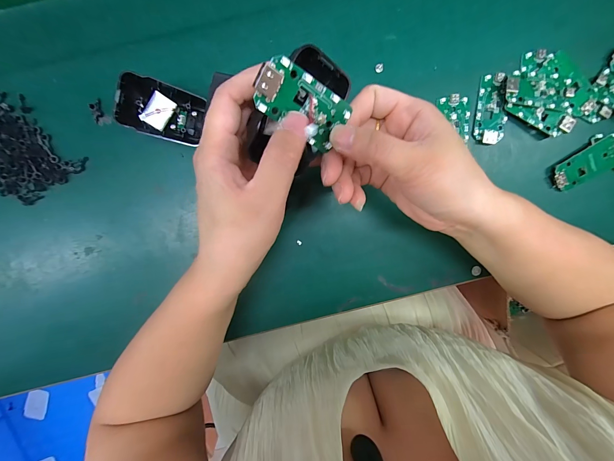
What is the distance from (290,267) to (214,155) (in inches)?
6.13

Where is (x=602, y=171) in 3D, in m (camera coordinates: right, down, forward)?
(0.294, -0.059, 0.277)

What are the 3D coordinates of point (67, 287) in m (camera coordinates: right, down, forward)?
(-0.236, 0.056, 0.275)

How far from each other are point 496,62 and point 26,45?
42.8cm

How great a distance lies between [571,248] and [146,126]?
0.359 m

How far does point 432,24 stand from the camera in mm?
262

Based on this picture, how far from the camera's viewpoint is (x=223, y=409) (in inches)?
13.75

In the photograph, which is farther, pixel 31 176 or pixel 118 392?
pixel 31 176

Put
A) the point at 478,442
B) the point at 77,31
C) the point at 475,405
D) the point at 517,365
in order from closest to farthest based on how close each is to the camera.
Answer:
the point at 478,442 < the point at 475,405 < the point at 517,365 < the point at 77,31

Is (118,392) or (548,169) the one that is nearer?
(118,392)

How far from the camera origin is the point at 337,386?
186 millimetres

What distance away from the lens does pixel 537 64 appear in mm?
264

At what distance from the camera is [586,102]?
265 mm

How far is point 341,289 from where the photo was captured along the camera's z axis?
0.940 ft

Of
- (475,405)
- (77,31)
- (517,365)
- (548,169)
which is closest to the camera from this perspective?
(475,405)

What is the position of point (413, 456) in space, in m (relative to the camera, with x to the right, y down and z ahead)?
(0.062, 0.131, 0.162)

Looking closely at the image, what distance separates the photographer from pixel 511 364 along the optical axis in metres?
0.201

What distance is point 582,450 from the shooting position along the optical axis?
13.9 cm

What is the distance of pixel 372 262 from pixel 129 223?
0.247m

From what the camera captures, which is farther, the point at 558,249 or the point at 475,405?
the point at 558,249

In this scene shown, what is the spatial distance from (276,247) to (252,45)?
0.616ft

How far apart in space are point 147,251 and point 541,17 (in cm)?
44.2

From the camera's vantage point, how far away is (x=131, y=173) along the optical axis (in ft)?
0.903
